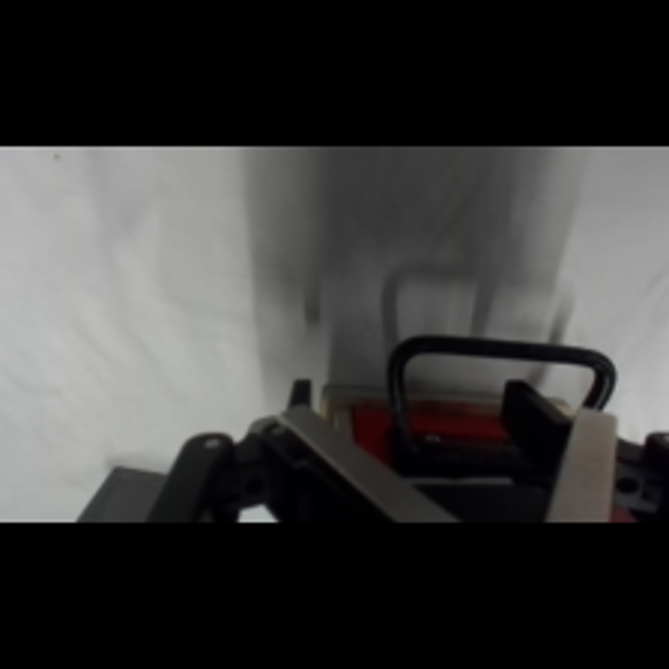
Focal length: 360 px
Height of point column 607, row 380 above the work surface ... 4.6 cm.
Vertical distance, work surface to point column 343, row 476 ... 12.3 cm.
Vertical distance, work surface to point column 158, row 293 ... 0.0 cm.
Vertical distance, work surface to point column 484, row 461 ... 6.3 cm.
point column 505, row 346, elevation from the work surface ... 4.8 cm.
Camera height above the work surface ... 18.5 cm.
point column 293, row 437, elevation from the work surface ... 10.4 cm.
